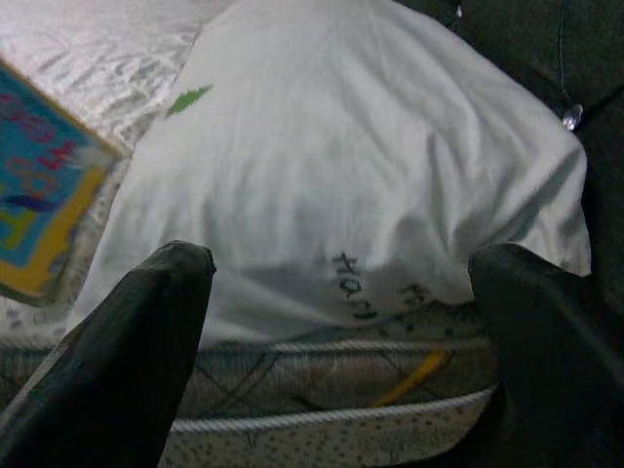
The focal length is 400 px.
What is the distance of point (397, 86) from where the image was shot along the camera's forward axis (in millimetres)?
283

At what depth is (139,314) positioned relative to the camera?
64 mm

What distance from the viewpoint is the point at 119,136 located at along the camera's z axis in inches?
20.12

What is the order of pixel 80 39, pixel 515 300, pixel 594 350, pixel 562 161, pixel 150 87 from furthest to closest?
pixel 80 39
pixel 150 87
pixel 562 161
pixel 515 300
pixel 594 350

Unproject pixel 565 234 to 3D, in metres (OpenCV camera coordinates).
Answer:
(0.153, 0.002, 0.240)

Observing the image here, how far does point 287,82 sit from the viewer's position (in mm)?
295

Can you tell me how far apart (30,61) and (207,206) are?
61.7 cm

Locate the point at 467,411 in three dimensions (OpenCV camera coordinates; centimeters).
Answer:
(13.5, 15.9, 34.8)

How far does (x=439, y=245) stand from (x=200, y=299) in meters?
0.17

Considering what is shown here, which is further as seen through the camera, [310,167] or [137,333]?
[310,167]

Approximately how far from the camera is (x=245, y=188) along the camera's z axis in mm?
254

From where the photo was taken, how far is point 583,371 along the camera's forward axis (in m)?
0.06

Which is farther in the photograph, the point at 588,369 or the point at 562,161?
the point at 562,161

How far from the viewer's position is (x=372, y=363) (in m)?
0.31

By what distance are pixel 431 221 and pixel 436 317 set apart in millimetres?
127

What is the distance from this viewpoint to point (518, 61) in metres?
0.34

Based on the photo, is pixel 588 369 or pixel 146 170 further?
pixel 146 170

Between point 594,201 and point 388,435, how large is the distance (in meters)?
0.26

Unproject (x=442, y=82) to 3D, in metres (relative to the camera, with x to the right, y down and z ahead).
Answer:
(0.094, -0.109, 0.290)

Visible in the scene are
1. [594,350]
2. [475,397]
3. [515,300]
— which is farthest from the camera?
[475,397]

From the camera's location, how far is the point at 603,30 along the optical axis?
0.26 meters

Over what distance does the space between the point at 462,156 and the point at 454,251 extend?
2.29 inches

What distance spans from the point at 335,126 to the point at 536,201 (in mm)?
132
